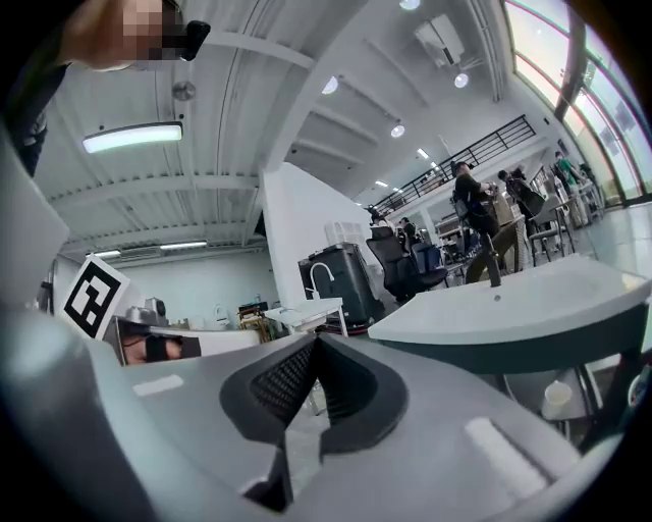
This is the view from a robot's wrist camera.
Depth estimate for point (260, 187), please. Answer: The depth is 2103 millimeters.
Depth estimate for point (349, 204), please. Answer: The depth is 4180 millimeters.
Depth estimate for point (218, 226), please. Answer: The depth is 3338 millimeters.
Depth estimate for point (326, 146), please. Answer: The depth is 5537 millimeters.
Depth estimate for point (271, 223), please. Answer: The depth is 1791 millimeters.
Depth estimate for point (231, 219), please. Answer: The depth is 3361 millimeters.
